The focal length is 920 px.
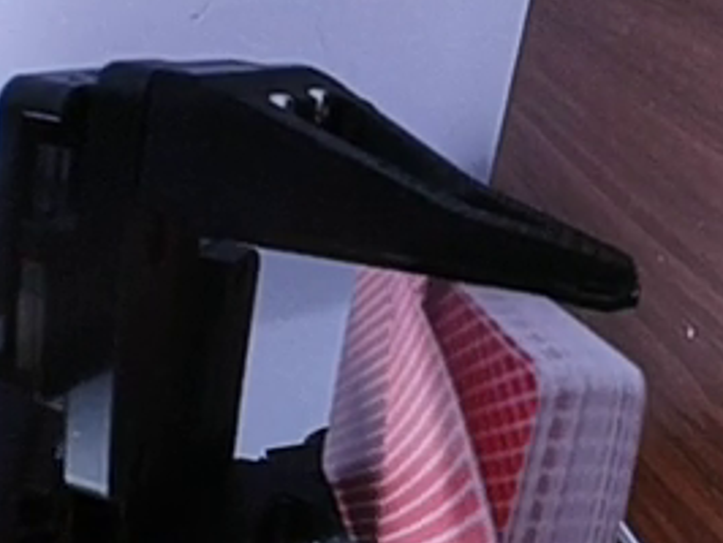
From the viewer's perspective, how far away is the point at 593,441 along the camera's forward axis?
109 millimetres

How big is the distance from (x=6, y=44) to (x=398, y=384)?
1.417 ft

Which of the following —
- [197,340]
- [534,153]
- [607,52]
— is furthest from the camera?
[534,153]

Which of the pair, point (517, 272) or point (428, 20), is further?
point (428, 20)

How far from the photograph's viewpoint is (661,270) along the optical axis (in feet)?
1.248

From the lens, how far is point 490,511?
10.8 cm

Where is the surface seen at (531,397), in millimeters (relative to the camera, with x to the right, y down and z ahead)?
(20, 15, 109)

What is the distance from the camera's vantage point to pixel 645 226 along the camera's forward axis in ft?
1.284

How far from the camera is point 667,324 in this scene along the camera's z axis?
14.85 inches

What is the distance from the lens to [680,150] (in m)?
0.367

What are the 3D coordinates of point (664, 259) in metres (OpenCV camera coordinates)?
(0.128, -0.006, 0.378)

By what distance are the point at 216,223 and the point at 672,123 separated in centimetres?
28.5

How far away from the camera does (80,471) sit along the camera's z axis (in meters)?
0.145

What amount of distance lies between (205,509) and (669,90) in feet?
0.953

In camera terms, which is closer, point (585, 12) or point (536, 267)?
point (536, 267)

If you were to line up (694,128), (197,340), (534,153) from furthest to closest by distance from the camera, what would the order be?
1. (534,153)
2. (694,128)
3. (197,340)

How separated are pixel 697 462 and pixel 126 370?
0.283 metres

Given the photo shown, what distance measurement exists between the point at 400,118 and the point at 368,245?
444 millimetres

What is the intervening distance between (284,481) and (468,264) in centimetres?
6.2

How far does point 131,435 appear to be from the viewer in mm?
147

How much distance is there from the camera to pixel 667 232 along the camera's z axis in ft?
1.241

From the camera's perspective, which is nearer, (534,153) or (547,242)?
(547,242)

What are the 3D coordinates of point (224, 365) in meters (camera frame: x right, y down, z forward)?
(-0.024, 0.016, 0.162)
